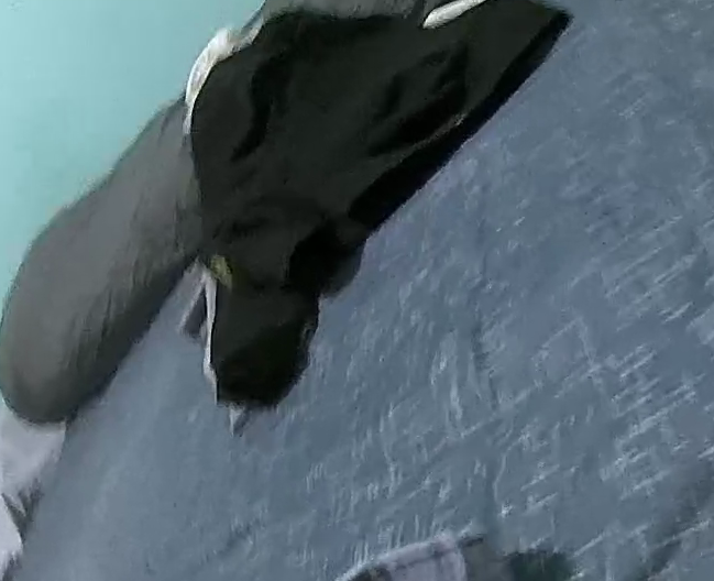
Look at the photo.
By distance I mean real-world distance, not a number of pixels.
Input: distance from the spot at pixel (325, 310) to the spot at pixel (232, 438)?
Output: 9.7 cm
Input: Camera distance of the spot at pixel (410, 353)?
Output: 28.6 cm
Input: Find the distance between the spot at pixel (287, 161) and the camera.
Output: 52.6 cm
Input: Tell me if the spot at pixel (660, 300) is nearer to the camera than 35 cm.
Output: Yes
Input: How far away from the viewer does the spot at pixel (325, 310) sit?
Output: 41.2 cm
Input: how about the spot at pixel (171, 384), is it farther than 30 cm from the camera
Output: Yes
